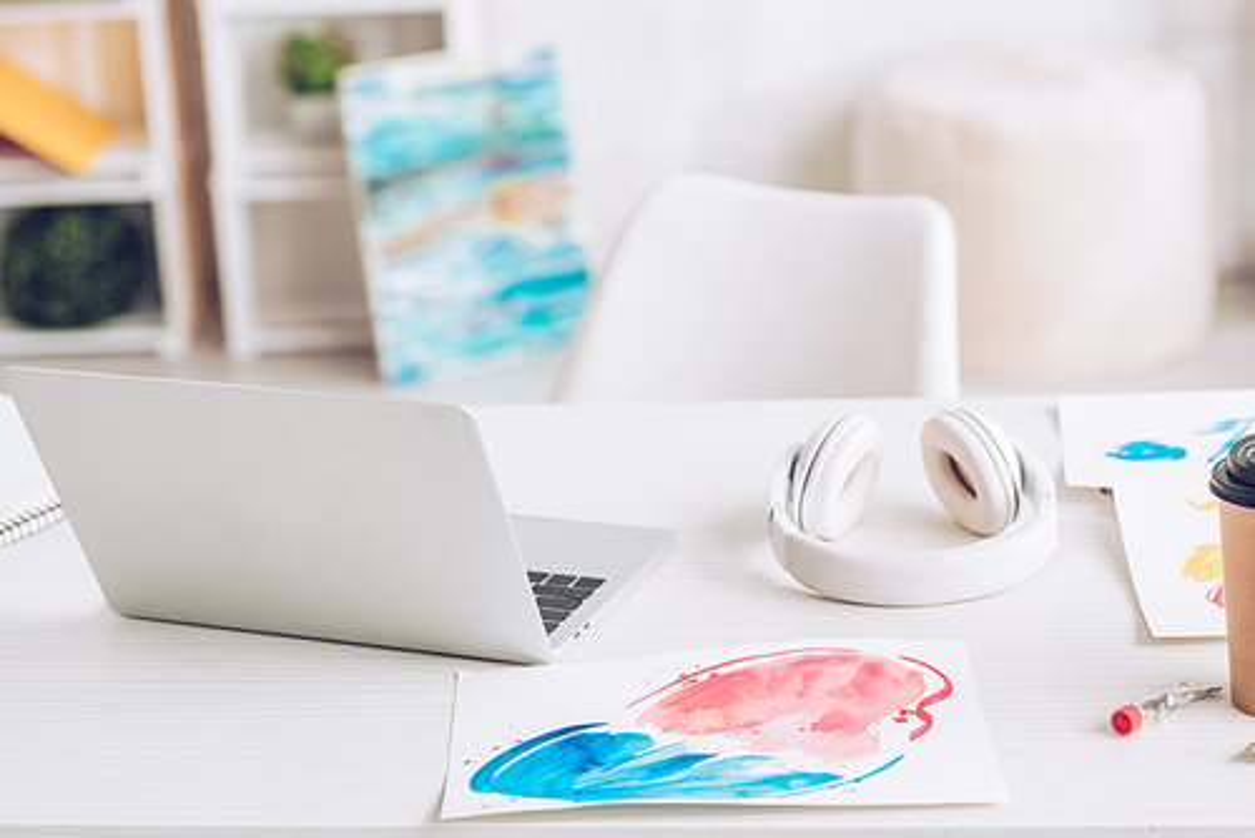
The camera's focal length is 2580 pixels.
the white pouf depth	3.35 m
more remote of the watercolor painting at [724, 733] and the white headphones	the white headphones
the headphone headband observed depth	1.50 m
the headphone ear cup at [972, 470] distance to camera	1.58 m
the spot at [244, 365] camera distance	3.69 m
the spot at [704, 568] depth	1.58 m
